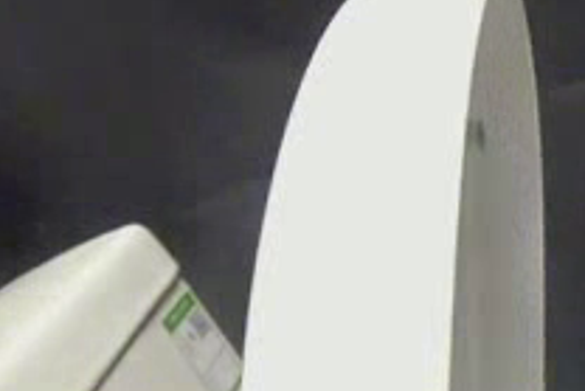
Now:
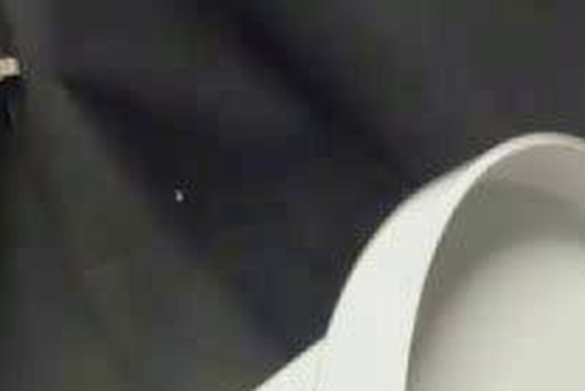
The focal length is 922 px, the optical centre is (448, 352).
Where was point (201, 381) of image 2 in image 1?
out of view
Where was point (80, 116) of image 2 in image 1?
out of view
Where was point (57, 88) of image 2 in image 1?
out of view
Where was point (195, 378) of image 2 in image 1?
out of view
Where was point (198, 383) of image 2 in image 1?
out of view
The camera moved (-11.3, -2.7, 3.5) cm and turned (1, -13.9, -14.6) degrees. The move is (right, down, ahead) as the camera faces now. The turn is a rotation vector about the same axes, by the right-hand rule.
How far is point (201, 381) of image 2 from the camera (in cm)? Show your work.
Same point in image 1: out of view, so can't triangulate
Estimated depth ≈ 124.0 cm
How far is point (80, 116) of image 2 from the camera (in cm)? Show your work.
Same point in image 1: out of view, so can't triangulate
Estimated depth ≈ 110.6 cm
